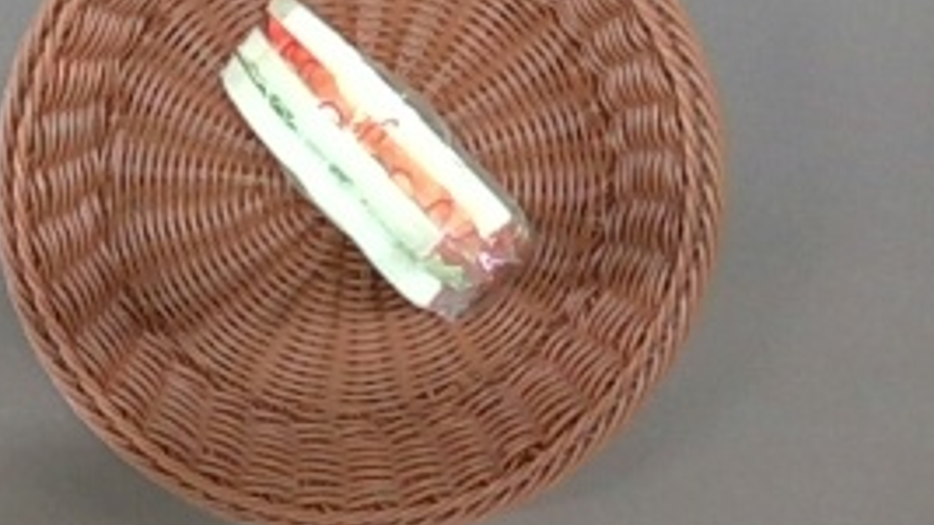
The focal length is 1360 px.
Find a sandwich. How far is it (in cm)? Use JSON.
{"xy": [372, 155], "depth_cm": 49.8}
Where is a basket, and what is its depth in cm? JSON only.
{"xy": [127, 313], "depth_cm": 59.2}
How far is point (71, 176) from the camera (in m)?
0.569
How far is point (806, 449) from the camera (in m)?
0.625
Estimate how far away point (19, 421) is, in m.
0.622
